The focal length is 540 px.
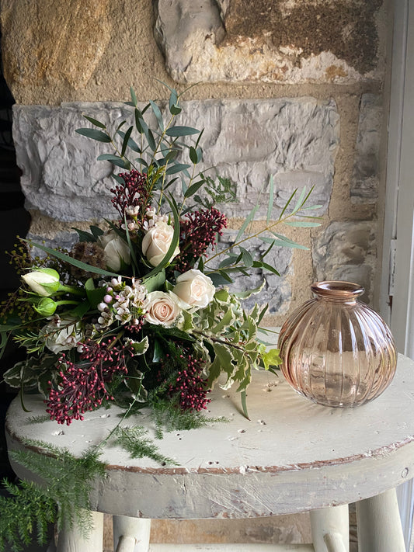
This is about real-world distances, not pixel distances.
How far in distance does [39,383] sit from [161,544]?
0.44m

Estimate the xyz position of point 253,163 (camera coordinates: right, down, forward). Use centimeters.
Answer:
(9, -21, 101)

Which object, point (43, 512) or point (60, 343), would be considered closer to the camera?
point (43, 512)

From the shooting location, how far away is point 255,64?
3.19ft

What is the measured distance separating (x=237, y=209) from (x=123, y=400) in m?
0.48

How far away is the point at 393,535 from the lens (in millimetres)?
700

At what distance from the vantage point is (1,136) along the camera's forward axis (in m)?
1.01

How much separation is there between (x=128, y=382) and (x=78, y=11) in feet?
2.23

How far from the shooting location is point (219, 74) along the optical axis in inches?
38.5

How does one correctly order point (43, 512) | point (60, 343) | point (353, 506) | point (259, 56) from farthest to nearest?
1. point (353, 506)
2. point (259, 56)
3. point (60, 343)
4. point (43, 512)

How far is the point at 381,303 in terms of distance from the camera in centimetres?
105

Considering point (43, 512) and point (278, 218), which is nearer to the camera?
point (43, 512)

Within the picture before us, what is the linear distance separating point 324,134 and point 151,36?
36cm

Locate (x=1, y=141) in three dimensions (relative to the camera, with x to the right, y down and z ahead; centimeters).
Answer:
(-39, -25, 101)

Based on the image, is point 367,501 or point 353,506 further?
point 353,506

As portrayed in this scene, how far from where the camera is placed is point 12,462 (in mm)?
604

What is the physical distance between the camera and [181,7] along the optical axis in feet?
3.12

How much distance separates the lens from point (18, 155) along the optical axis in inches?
40.2

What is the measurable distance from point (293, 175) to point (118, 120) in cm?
34

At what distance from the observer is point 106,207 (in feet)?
3.39

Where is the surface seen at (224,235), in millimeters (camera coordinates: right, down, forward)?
(33, -78, 1040)

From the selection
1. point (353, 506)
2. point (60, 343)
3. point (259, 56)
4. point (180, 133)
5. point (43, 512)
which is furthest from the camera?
point (353, 506)

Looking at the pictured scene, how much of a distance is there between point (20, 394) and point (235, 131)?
0.61 meters
